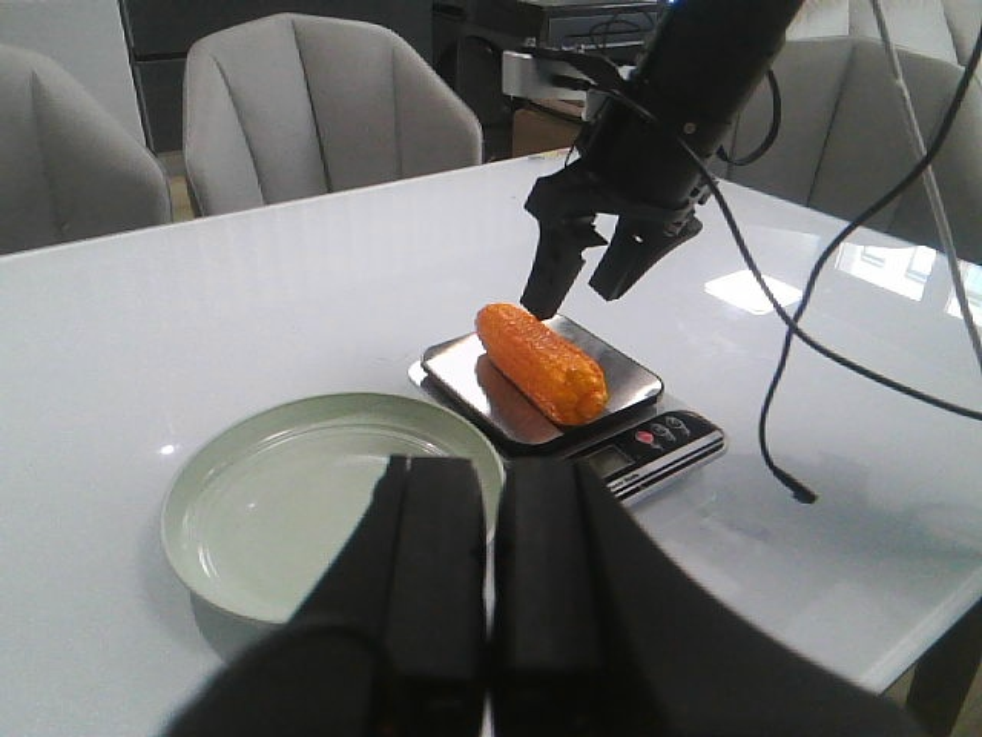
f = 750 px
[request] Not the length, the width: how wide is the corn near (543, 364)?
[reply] approx. 4.6 centimeters
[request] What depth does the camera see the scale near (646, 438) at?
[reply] approx. 50.2 centimeters
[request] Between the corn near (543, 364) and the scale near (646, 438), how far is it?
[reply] approx. 8.7 centimeters
